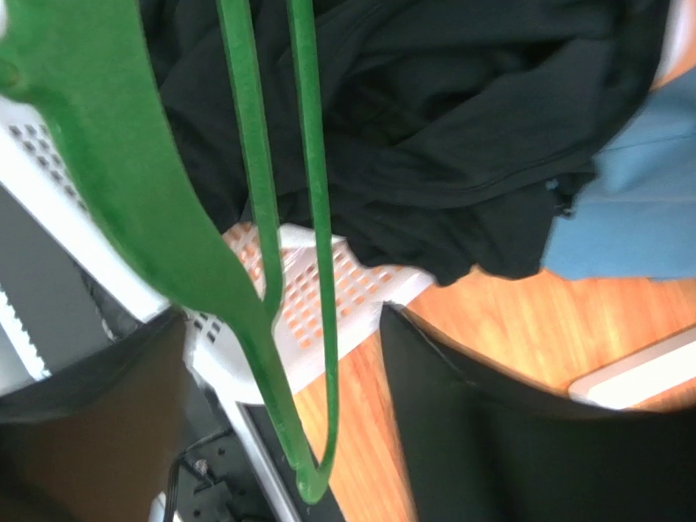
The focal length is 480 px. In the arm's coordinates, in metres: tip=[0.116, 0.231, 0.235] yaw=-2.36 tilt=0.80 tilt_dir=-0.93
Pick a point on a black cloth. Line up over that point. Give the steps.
Black cloth: at (486, 82)
Spot straight below the gripper: (249, 251)
Gap right in the picture ≈ 0.104 m
Gap up in the picture ≈ 0.089 m
Picture right, in the arm's axes = (cos(yaw), sin(yaw)) = (cos(-2.36), sin(-2.36)) = (-0.710, -0.704)
Picture up, in the arm's axes = (-sin(yaw), cos(yaw)) = (0.704, -0.710)
Move = gap right × picture right + gap up × picture up = 0.104 × (-0.710, -0.704) + 0.089 × (0.704, -0.710) = (-0.011, -0.136) m
New position = tip + move = (0.116, 0.231) + (-0.011, -0.136) = (0.105, 0.095) m
Length of the move = √((-0.011)² + (-0.136)²) = 0.136 m
Lined up before the move (within 0.02 m)? 0.136 ≥ 0.02, so no
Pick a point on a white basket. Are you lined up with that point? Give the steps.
White basket: at (1, 126)
Spot straight below the gripper: (249, 251)
Gap right in the picture ≈ -0.133 m
Gap up in the picture ≈ 0.076 m
Picture right, in the arm's axes = (cos(yaw), sin(yaw)) = (cos(-2.36), sin(-2.36)) = (-0.710, -0.704)
Picture up, in the arm's axes = (-sin(yaw), cos(yaw)) = (0.704, -0.710)
Move = gap right × picture right + gap up × picture up = -0.133 × (-0.710, -0.704) + 0.076 × (0.704, -0.710) = (0.148, 0.040) m
New position = tip + move = (0.116, 0.231) + (0.148, 0.040) = (0.264, 0.271) m
Length of the move = √(0.148² + 0.040²) = 0.153 m
Lined up (within 0.02 m)? 0.153 ≥ 0.02, so no
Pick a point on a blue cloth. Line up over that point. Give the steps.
Blue cloth: at (666, 222)
Spot straight below the gripper: (249, 251)
Gap right in the picture ≈ 0.303 m
Gap up in the picture ≈ 0.020 m
Picture right, in the arm's axes = (cos(yaw), sin(yaw)) = (cos(-2.36), sin(-2.36)) = (-0.710, -0.704)
Picture up, in the arm's axes = (-sin(yaw), cos(yaw)) = (0.704, -0.710)
Move = gap right × picture right + gap up × picture up = 0.303 × (-0.710, -0.704) + 0.020 × (0.704, -0.710) = (-0.201, -0.228) m
New position = tip + move = (0.116, 0.231) + (-0.201, -0.228) = (-0.085, 0.003) m
Length of the move = √((-0.201)² + (-0.228)²) = 0.304 m
Lined up before the move (within 0.02 m)? 0.304 ≥ 0.02, so no
